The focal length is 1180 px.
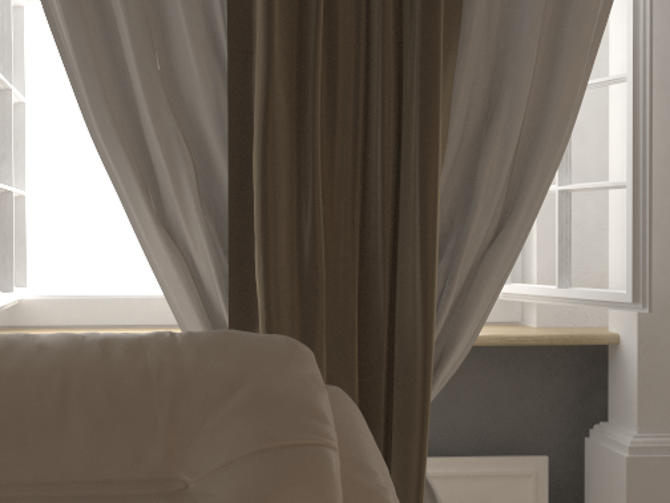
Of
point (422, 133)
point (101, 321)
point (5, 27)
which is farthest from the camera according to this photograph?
point (101, 321)

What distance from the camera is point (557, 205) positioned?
10.8 ft

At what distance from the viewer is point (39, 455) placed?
1.88 m

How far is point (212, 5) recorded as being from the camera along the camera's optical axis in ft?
8.77

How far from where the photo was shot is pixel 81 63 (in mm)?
2622

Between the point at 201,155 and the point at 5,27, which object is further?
the point at 5,27

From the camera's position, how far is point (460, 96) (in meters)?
2.74

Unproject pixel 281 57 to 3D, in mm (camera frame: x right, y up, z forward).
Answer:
(-119, 425, 2596)

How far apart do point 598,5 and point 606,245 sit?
970 millimetres

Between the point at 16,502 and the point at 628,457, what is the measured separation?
183 centimetres

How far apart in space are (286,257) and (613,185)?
966 millimetres

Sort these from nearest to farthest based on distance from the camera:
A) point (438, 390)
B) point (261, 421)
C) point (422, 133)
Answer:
point (261, 421) < point (422, 133) < point (438, 390)

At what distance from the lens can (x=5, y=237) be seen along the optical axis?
10.1ft

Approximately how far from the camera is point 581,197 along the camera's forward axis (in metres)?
3.56

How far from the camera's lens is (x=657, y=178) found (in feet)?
10.5

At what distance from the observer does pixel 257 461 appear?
1890mm

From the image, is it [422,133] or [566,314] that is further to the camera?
[566,314]

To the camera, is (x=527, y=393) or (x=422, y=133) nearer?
(x=422, y=133)

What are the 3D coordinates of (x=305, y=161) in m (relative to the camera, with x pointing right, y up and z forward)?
(-0.07, 0.20, 2.61)

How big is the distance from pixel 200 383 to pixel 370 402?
0.81 m

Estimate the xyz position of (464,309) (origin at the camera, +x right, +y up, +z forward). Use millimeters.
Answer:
(297, -134, 2766)

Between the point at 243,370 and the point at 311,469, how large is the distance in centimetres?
21

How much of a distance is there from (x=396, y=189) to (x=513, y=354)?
1.01 m
